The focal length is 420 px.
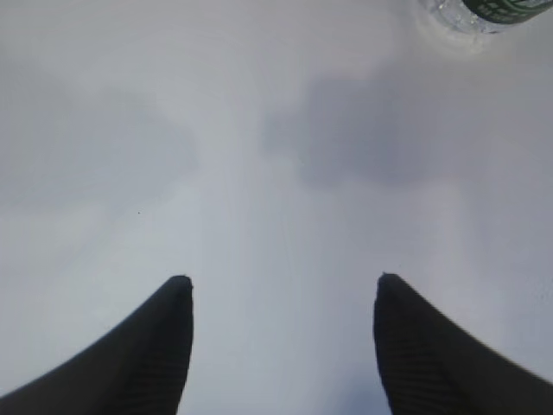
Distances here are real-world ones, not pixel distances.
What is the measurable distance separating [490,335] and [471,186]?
9.4 cm

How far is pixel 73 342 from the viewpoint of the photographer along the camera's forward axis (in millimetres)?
248

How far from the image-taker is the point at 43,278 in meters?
0.244

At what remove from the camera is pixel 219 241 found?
251 mm

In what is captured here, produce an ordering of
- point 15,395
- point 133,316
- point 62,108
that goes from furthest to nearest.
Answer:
point 62,108, point 133,316, point 15,395

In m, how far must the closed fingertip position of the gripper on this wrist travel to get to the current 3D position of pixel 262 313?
0.141

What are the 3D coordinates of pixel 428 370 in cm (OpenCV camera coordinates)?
(3.0, 3.5, 8.4)

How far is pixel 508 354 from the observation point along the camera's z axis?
10.59 inches

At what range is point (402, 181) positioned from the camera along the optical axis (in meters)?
0.256

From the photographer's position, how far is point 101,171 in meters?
0.243

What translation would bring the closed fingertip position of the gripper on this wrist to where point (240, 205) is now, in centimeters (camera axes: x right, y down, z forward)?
(-2.4, -2.5, 13.0)

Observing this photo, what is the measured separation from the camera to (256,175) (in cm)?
25.0

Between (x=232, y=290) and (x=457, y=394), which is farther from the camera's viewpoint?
(x=232, y=290)

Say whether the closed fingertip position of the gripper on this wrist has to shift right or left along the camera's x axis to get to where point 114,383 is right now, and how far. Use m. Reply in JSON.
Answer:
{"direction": "left", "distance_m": 0.029}

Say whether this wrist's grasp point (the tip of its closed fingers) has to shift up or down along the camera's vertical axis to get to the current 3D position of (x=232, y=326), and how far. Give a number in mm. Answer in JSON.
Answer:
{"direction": "down", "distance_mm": 48}

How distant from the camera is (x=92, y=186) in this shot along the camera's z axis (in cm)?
24.3

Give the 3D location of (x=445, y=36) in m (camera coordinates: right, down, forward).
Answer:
(0.099, -0.092, 0.252)

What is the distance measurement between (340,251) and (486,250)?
0.298 ft

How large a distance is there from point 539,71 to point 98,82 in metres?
0.259

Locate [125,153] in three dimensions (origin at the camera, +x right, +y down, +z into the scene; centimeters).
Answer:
(-8.6, -2.3, 24.3)

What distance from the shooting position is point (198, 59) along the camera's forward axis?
243mm

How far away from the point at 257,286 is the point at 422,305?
0.165 meters

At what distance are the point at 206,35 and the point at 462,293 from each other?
0.217m

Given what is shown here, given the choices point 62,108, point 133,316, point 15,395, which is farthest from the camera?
point 62,108

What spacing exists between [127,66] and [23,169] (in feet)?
0.268

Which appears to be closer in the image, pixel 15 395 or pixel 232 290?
pixel 15 395

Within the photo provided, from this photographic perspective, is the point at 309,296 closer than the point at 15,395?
No
